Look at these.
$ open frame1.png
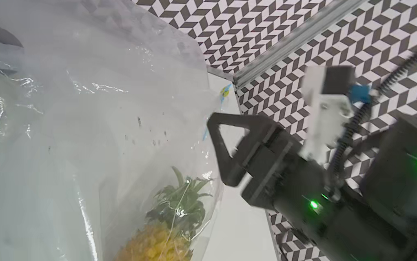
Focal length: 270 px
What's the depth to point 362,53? The depth is 0.603 m.
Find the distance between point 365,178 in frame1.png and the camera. The depth is 0.187 m.
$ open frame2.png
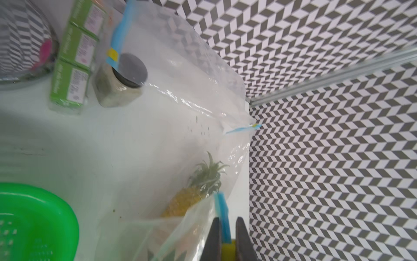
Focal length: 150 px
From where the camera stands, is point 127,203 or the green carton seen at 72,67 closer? The green carton seen at 72,67 sits closer.
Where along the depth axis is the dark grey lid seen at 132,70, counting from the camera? Roughly 0.205 m from the viewpoint.
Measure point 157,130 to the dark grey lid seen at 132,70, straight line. I'd say 0.168 m.
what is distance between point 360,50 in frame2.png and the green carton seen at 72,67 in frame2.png roughly 0.675 m
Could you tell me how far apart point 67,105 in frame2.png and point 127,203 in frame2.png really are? It comes to 0.191 m.
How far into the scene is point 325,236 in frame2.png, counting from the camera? Looks like 0.507 m.
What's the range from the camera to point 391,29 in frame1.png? 0.564 m.
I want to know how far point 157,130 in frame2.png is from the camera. About 0.355 m.
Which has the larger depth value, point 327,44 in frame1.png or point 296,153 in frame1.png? Point 327,44 in frame1.png.
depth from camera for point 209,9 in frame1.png I'd estimate 0.590 m.
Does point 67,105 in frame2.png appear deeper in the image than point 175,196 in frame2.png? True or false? False.
